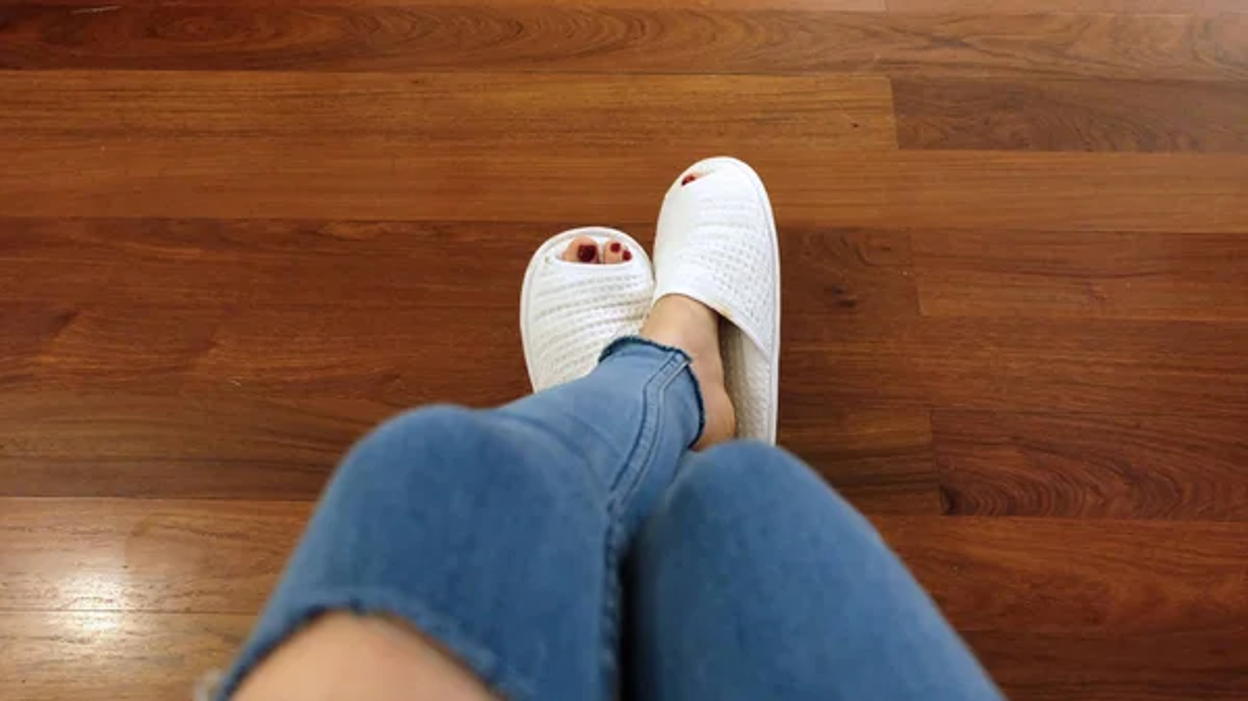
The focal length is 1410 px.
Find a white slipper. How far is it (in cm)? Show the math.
Location: (729, 277)
Edge pixels: (702, 161), (768, 442)
Span in pixels = sqrt((768 - 702)^2 + (442 - 161)^2) = 289 px
Physical span: about 24.0 cm
Distance = focal length * physical span / span in pixels = 1410 * 24.0 / 289 = 117.1 cm
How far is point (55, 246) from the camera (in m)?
1.237
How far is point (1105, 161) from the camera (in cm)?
124.6
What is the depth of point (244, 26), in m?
1.329
